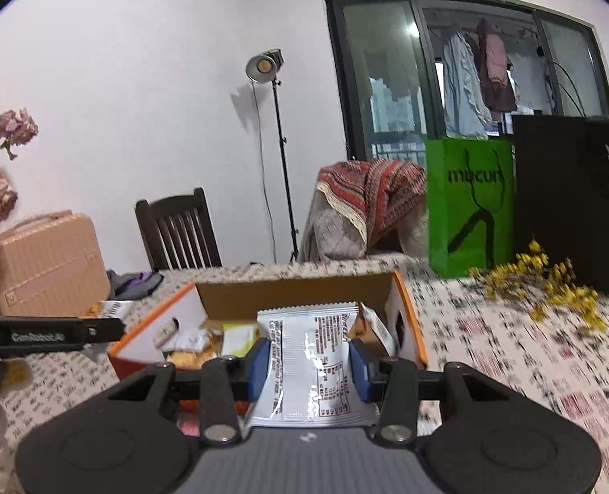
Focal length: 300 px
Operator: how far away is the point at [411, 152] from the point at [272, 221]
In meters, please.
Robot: Just about 1.103 m.
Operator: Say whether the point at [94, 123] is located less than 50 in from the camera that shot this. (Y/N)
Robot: Y
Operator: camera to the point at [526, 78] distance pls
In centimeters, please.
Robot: It's about 192.2 cm away.
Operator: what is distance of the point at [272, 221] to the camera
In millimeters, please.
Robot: Approximately 1949 mm.
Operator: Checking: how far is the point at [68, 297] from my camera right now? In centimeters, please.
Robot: 50.1 cm, roughly.
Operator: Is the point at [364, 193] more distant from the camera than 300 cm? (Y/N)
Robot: N
